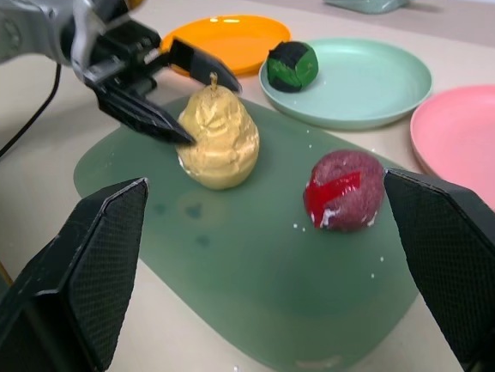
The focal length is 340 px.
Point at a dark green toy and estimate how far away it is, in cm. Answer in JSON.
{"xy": [292, 64], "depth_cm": 37.9}
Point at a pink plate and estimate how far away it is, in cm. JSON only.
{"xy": [461, 129], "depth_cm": 32.2}
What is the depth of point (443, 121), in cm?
33.2
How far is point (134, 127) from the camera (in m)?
0.265
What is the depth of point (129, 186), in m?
0.087
